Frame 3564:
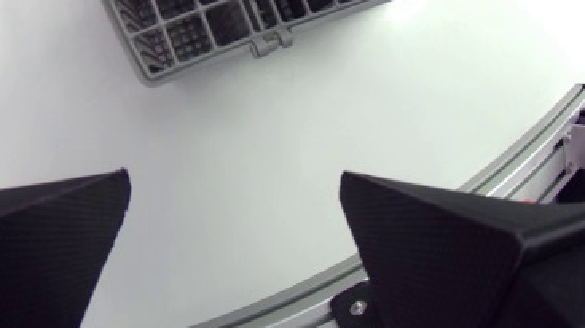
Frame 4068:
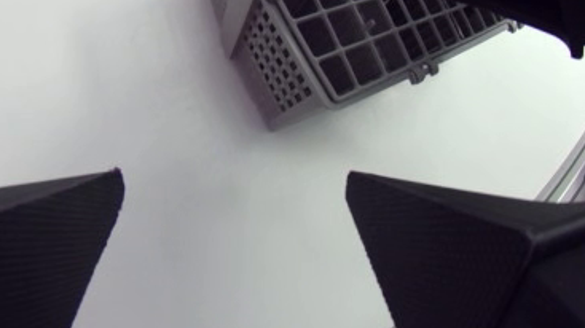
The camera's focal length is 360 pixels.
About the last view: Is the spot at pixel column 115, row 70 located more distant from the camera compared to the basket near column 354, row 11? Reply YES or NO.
YES
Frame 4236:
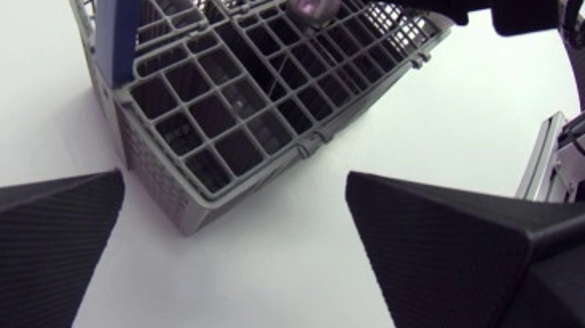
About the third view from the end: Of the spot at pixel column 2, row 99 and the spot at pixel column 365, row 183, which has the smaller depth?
the spot at pixel column 365, row 183
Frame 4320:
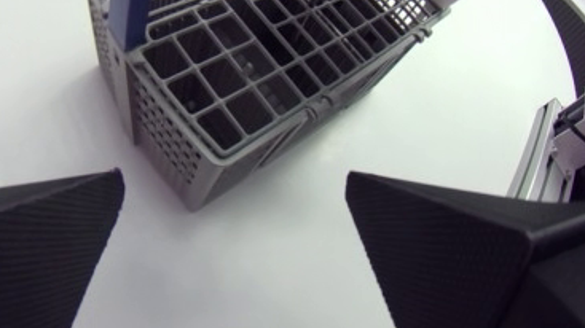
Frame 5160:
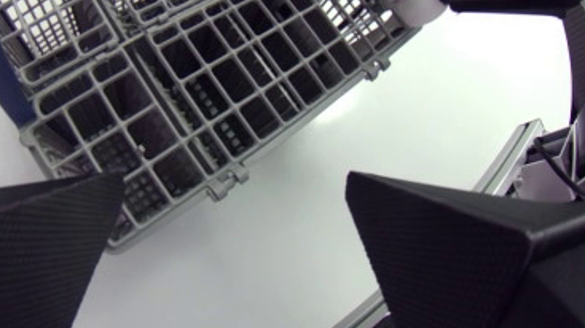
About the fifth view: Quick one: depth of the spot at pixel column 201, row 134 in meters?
around 0.147 m
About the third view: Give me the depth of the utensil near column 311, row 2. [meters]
around 0.170 m
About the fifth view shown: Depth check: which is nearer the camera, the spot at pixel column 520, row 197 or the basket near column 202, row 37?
the basket near column 202, row 37
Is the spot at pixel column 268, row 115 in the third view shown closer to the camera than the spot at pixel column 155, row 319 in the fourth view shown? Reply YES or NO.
YES
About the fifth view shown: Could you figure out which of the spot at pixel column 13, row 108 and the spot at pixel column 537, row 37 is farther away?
the spot at pixel column 537, row 37
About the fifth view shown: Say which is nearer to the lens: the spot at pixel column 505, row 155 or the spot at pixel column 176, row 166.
the spot at pixel column 176, row 166
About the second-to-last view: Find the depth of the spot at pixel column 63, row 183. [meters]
around 0.073 m
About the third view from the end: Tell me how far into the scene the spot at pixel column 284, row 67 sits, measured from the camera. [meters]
around 0.182 m
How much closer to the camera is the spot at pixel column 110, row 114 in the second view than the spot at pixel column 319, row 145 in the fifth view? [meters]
0.069 m
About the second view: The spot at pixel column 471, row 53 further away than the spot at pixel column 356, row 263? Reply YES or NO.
YES
